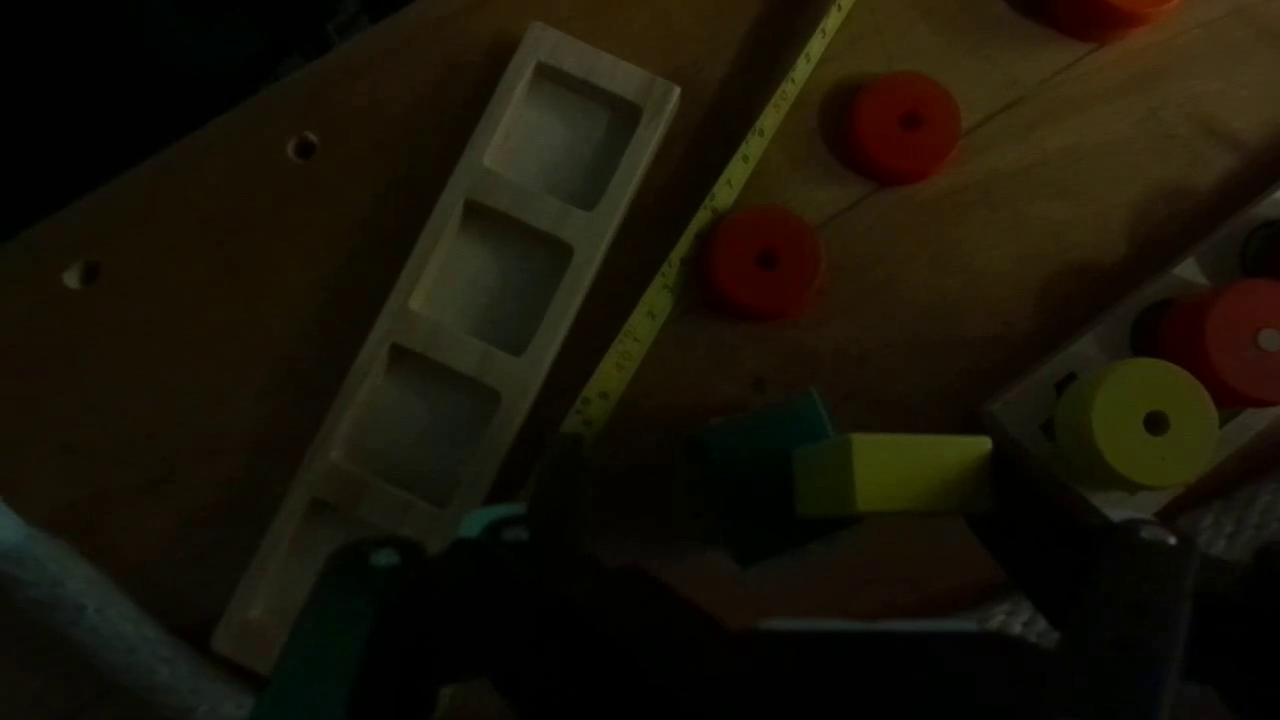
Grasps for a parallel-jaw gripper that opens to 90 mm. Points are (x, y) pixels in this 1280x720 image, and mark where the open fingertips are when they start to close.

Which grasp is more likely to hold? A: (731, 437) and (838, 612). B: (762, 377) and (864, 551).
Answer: B

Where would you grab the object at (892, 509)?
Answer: [[667, 520], [895, 429]]

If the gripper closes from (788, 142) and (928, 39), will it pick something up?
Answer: No

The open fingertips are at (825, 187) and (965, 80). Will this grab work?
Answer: Yes

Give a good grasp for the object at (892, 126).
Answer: [[827, 83], [967, 187]]

